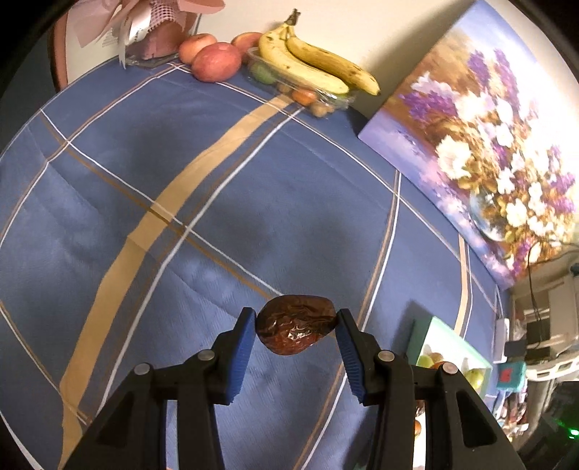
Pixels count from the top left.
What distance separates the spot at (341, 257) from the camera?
The z-distance from the camera to the spot at (341, 257) is 234 mm.
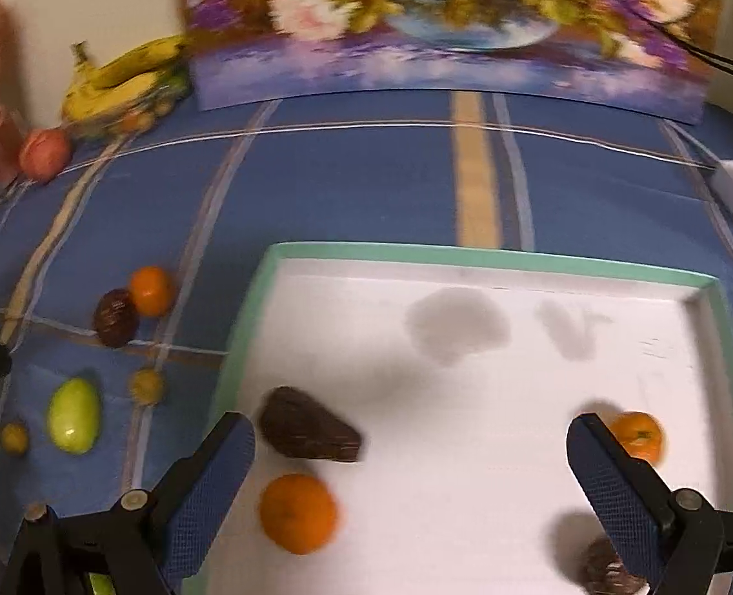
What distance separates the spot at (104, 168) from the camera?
The z-distance from the camera to the spot at (104, 168) is 382 mm.
